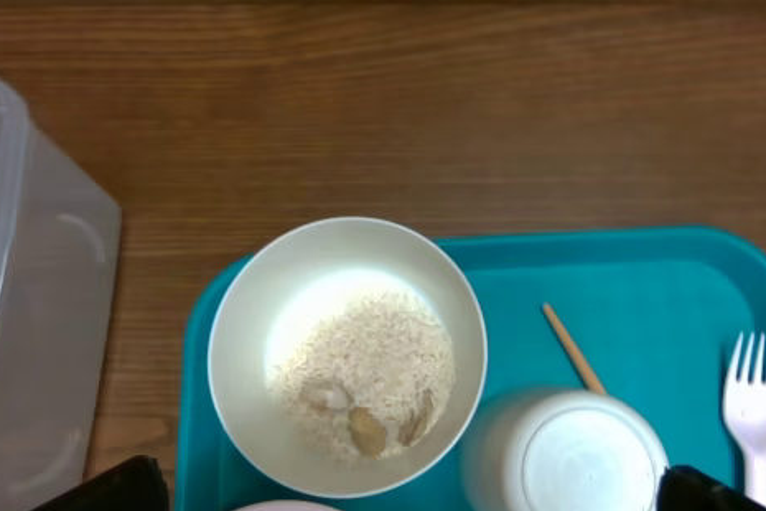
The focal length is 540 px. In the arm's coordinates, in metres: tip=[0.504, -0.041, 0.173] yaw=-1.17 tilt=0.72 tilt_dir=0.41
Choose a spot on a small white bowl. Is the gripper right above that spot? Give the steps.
Small white bowl: pixel (564, 452)
Spot straight below the gripper: (413, 462)
Gap right in the picture ≈ 0.050 m
Gap up in the picture ≈ 0.005 m
Picture right, in the arm's axes = (cos(yaw), sin(yaw)) = (cos(-1.17), sin(-1.17)) = (0.390, -0.921)
Picture up, in the arm's axes = (-sin(yaw), cos(yaw)) = (0.921, 0.390)
Move = gap right × picture right + gap up × picture up = 0.050 × (0.390, -0.921) + 0.005 × (0.921, 0.390) = (0.024, -0.044) m
New position = tip + move = (0.504, -0.041) + (0.024, -0.044) = (0.528, -0.085) m
Distance to move = √(0.024² + (-0.044)²) = 0.050 m
Lined up (within 0.02 m)? 0.050 ≥ 0.02, so no
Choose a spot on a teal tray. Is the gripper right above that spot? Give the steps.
Teal tray: pixel (654, 292)
Spot straight below the gripper: (413, 462)
Gap right in the picture ≈ 0.123 m
Gap up in the picture ≈ 0.083 m
Picture right, in the arm's axes = (cos(yaw), sin(yaw)) = (cos(-1.17), sin(-1.17)) = (0.390, -0.921)
Picture up, in the arm's axes = (-sin(yaw), cos(yaw)) = (0.921, 0.390)
Move = gap right × picture right + gap up × picture up = 0.123 × (0.390, -0.921) + 0.083 × (0.921, 0.390) = (0.124, -0.081) m
New position = tip + move = (0.504, -0.041) + (0.124, -0.081) = (0.628, -0.122) m
Distance to move = √(0.124² + (-0.081)²) = 0.148 m
Lined up (within 0.02 m)? 0.148 ≥ 0.02, so no
